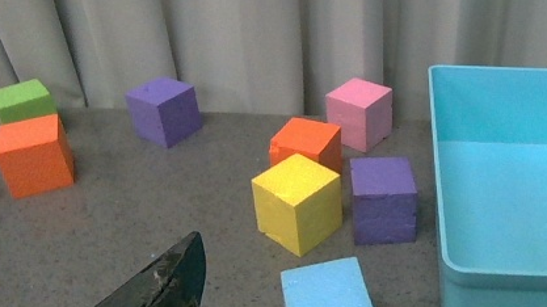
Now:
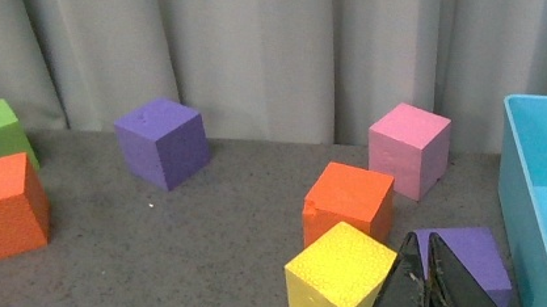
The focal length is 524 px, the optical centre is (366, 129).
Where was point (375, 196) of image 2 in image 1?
[324, 137]
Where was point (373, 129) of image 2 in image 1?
[329, 95]
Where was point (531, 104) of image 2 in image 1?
[450, 72]
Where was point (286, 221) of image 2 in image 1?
[260, 167]
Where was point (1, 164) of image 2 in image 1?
[38, 121]
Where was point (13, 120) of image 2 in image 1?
[46, 93]
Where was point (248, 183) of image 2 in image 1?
[231, 142]
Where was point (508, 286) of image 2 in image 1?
[414, 191]
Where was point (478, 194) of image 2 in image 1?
[415, 148]
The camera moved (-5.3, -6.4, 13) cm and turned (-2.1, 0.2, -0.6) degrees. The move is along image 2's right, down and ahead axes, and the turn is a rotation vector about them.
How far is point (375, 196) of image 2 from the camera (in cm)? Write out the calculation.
In image 1: (324, 137)
Lens distortion: small
Without the rotation = (324, 137) rotated by (2.1, -0.2, 0.6) degrees = (322, 117)
Parallax in y = 117 - 196 = -79 px
Pixels from centre = 117 - 129 = -12 px
Depth = (focal length · move down - pixels from centre · move ahead) / parallax = (524 · (-6.4) - (-12) · 13) / (-79) = (-3353.6 - (-156)) / (-79) = -3197.6 / (-79) = 40.5 cm
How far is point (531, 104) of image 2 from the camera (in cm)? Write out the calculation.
In image 1: (450, 72)
Lens distortion: small
Without the rotation = (450, 72) rotated by (2.1, -0.2, 0.6) degrees = (449, 53)
Parallax in x = 449 - 531 = -82 px
Pixels from centre = 449 - 366 = 83 px
Depth = (focal length · move right - pixels from centre · move ahead) / parallax = (524 · (-5.3) - 83 · 13) / (-82) = (-2777.2 - 1079) / (-82) = -3856.2 / (-82) = 47.0 cm
